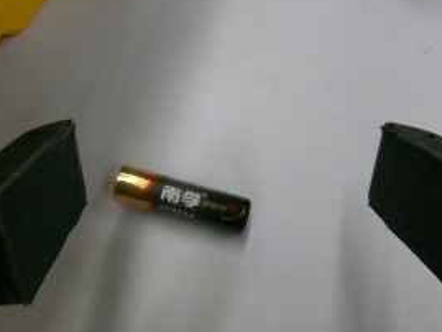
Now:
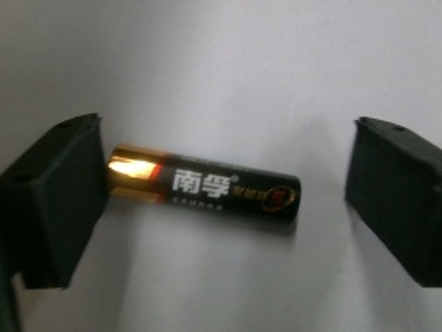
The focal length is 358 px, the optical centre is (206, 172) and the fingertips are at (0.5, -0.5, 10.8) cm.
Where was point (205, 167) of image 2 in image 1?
[184, 185]
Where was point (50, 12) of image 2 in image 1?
[82, 65]
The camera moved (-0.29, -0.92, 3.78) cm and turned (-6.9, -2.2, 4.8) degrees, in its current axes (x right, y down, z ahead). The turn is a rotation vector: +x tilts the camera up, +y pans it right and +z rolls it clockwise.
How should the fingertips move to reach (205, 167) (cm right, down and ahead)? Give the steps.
Same point in image 1: (184, 185)
Lens distortion: small
Corrected for the turn = (184, 185) rotated by (6.9, 2.2, -4.8) degrees = (197, 143)
Parallax in y = 143 - 167 = -24 px
Pixels from centre = 143 - 172 = -29 px
Depth = (focal length * move down - pixels from centre * move ahead) / parallax = (358 * (-0.92) - (-29) * 3.78) / (-24) = (-329.36 - (-109.62)) / (-24) = -219.74 / (-24) = 9.2 cm
Right of the camera = (x - centre x) * depth / focal length = (205 - 206) * 9.2 / 358 = 0.0 cm
Down from the camera = (y - centre y) * depth / focal length = (167 - 172) * 9.2 / 358 = -0.1 cm
Offset = (right, down, depth) - fingertips = (0.0, -0.1, 9.2) - (0.5, -0.5, 10.8) = (-0.5, 0.4, -1.6) cm
Is that point where the fingertips would close? yes
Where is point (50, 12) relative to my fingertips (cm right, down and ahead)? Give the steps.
Same point in image 1: (82, 65)
Lens distortion: small
Corrected for the turn = (82, 65) rotated by (6.9, 2.2, -4.8) degrees = (82, 29)
Parallax in x = 82 - 50 = 32 px
Pixels from centre = 82 - 206 = -124 px
Depth = (focal length * move right - pixels from centre * move ahead) / parallax = (358 * (-0.29) - (-124) * 3.78) / 32 = (-103.82 - (-468.72)) / 32 = 364.9 / 32 = 11.4 cm
Right of the camera = (x - centre x) * depth / focal length = (50 - 206) * 11.4 / 358 = -5.0 cm
Down from the camera = (y - centre y) * depth / focal length = (12 - 172) * 11.4 / 358 = -5.1 cm
Offset = (right, down, depth) - fingertips = (-5.0, -5.1, 11.4) - (0.5, -0.5, 10.8) = (-5.5, -4.6, 0.6) cm
Is that point where the fingertips would close? no
